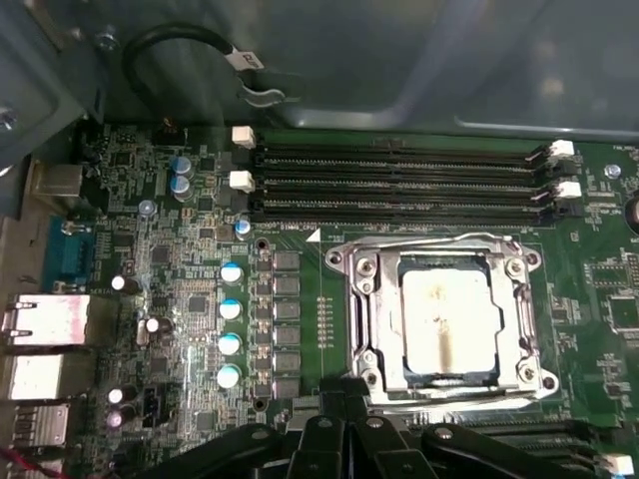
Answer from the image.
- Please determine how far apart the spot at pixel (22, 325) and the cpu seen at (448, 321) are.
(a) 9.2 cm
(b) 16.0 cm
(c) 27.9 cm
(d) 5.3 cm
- b
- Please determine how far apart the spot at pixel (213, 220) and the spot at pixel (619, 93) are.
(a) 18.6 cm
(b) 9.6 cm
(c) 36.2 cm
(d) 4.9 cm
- a
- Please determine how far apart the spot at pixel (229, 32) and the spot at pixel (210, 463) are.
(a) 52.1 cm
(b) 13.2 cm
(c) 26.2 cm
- b
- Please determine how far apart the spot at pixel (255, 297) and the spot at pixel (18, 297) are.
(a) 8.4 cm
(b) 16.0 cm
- a
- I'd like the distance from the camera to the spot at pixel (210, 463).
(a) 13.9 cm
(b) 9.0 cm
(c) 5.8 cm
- b
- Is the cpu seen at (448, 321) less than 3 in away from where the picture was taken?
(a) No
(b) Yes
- a
